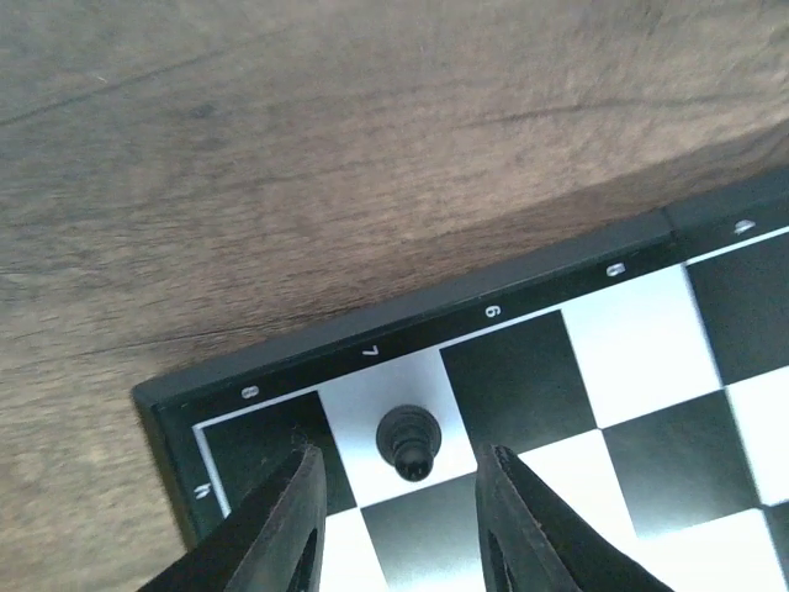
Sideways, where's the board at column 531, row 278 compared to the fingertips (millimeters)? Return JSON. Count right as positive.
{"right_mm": 32}
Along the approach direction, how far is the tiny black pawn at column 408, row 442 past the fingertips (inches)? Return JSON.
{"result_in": 0.4}
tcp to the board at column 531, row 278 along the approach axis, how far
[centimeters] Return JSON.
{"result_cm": 3.8}
